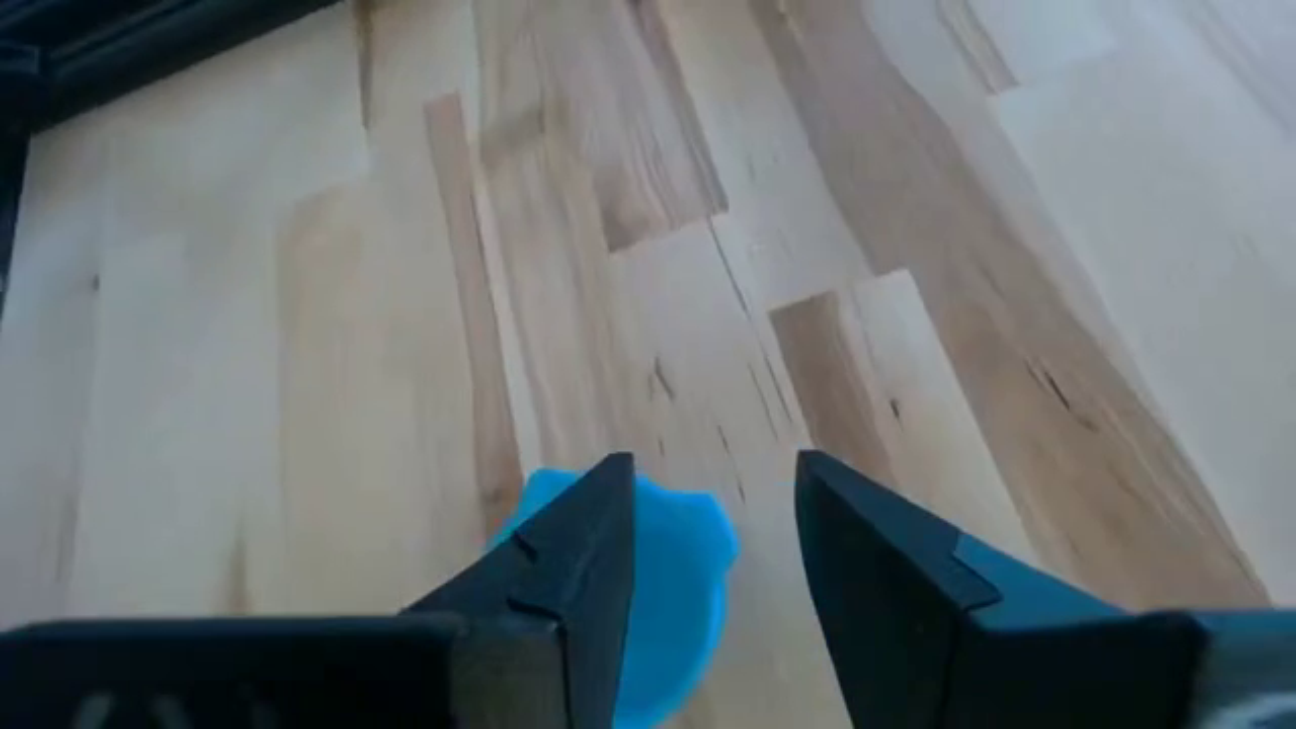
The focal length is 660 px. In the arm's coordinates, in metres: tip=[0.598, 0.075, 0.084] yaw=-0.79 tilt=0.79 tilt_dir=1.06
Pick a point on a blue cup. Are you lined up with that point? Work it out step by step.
Blue cup: at (685, 539)
Going straight down, the gripper lands at: (776, 541)
Offset right in the picture ≈ -0.018 m
Offset up in the picture ≈ -0.004 m
Picture right, in the arm's axes = (cos(yaw), sin(yaw)) = (cos(-0.79), sin(-0.79)) = (0.704, -0.710)
Picture up, in the arm's axes = (-sin(yaw), cos(yaw)) = (0.710, 0.704)
Move = offset right × picture right + offset up × picture up = -0.018 × (0.704, -0.710) + (-0.004) × (0.710, 0.704) = (-0.016, 0.010) m
Target = tip + move = (0.598, 0.075) + (-0.016, 0.010) = (0.582, 0.085) m
Distance to move = √((-0.016)² + 0.010²) = 0.019 m
Lined up (within 0.02 m)? 0.019 < 0.02, so yes
